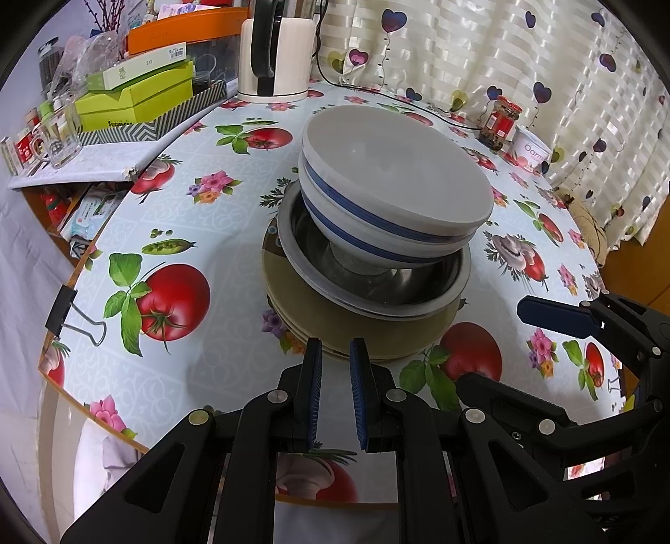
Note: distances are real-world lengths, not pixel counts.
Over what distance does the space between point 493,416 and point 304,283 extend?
0.413 ft

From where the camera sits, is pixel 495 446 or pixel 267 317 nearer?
pixel 495 446

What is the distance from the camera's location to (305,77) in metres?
0.38

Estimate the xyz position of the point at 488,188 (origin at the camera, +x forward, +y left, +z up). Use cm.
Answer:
(12.2, -8.9, 5.3)

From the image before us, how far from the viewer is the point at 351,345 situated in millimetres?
115

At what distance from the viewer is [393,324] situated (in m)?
0.15

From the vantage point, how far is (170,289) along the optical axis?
0.17 meters

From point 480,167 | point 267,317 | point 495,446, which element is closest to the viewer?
point 495,446

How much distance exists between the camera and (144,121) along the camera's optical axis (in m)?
0.27

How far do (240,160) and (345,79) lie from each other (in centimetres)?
46.8

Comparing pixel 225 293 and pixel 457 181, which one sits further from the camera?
pixel 225 293

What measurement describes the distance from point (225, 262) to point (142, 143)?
0.31 meters

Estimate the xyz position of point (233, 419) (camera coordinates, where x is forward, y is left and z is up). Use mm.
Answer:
(71, 32, -45)

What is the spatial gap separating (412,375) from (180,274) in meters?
0.20

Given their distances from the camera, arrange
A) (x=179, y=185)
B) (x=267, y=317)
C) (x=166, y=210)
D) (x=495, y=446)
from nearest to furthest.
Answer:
(x=495, y=446), (x=267, y=317), (x=166, y=210), (x=179, y=185)

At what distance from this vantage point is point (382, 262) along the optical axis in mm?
125

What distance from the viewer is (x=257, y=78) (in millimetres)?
335

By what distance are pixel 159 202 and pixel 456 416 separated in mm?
300

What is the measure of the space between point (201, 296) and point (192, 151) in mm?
224

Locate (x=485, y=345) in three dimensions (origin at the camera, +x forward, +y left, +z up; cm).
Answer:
(19.1, -13.2, -5.6)

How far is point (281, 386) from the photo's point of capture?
0.09 metres

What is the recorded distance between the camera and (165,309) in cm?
16.6

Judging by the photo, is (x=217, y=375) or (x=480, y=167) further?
(x=480, y=167)
